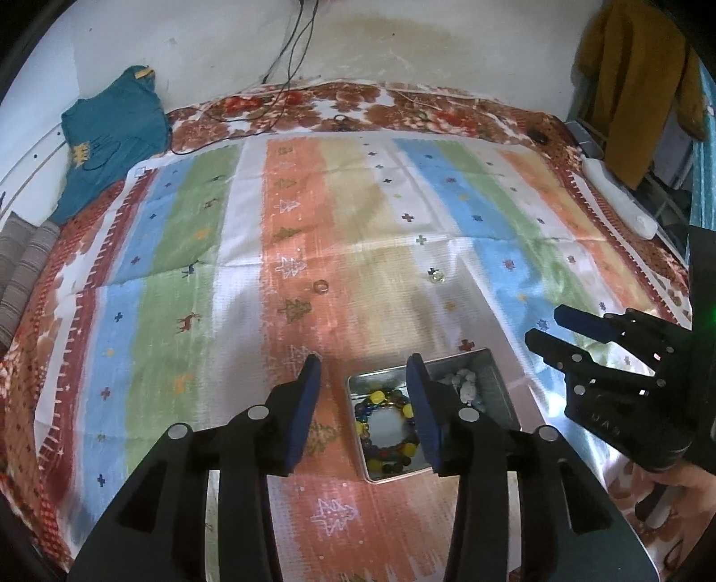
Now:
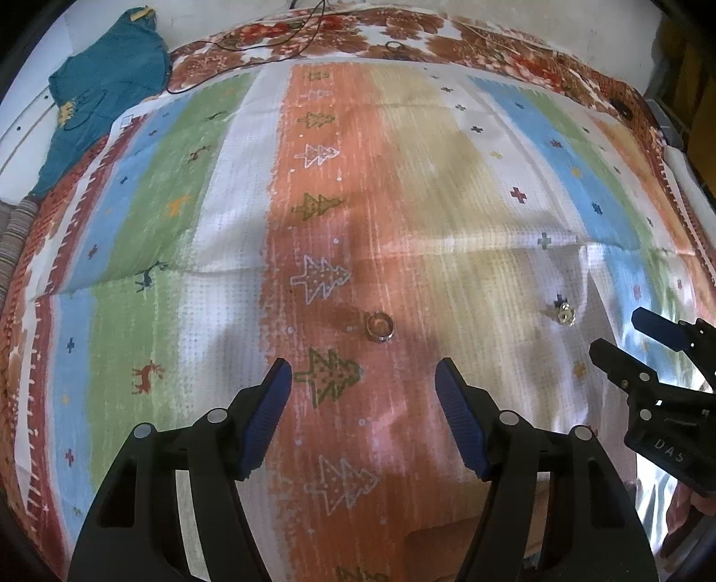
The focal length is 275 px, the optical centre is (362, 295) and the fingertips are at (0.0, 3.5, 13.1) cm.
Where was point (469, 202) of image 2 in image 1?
[373, 225]
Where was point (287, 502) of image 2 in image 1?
[273, 370]
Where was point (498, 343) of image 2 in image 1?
[387, 291]
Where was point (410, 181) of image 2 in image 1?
[339, 217]
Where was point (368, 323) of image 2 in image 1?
[315, 286]
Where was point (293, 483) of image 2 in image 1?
[277, 359]
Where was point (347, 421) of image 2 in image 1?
[304, 328]
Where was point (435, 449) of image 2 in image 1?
[354, 343]
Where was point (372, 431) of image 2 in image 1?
[318, 332]
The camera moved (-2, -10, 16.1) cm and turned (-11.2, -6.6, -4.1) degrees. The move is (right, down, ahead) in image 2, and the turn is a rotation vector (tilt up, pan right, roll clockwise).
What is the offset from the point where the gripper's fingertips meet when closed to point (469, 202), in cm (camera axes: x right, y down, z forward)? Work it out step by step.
Match in image 1: (373, 225)
Lens distortion: too large to triangulate
Estimated depth ≈ 21.7 cm
Right of the camera ≈ 9.3 cm
Down from the camera ≈ -8.0 cm
Offset = (right, down, depth) - fingertips = (9.3, -8.0, 21.7) - (0.0, 3.5, 13.1) = (9.3, -11.5, 8.6) cm
Would closing now pinch that exact spot? no
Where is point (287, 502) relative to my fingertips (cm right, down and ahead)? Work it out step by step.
Match in image 1: (273, 370)
Lens distortion: too large to triangulate
Estimated depth ≈ 12.3 cm
Right of the camera ≈ -4.4 cm
Down from the camera ≈ 12.1 cm
Offset = (right, down, depth) - fingertips = (-4.4, 12.1, 12.3) - (0.0, 3.5, 13.1) = (-4.4, 8.6, -0.8) cm
Would closing now pinch that exact spot? no
